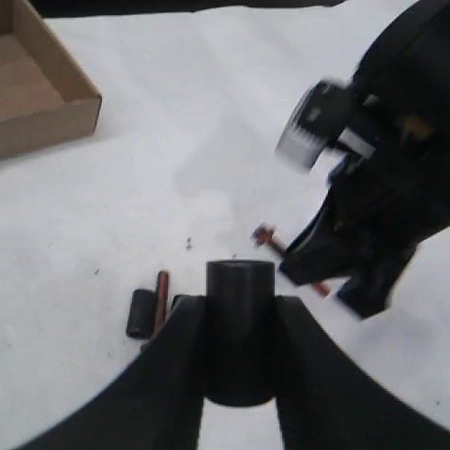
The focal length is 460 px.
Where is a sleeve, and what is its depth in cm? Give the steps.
Pixel: (241, 356)
Edge pixels: (238, 407), (240, 260)
Apparent span = √((240 − 238)² + (407 − 260)²) = 147 px
True span ≈ 3.2 cm
Depth = focal length × true span / apparent span = 460 × 3.2 / 147 = 10.0 cm
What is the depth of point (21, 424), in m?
0.284
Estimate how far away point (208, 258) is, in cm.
40.0
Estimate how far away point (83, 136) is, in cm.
42.1
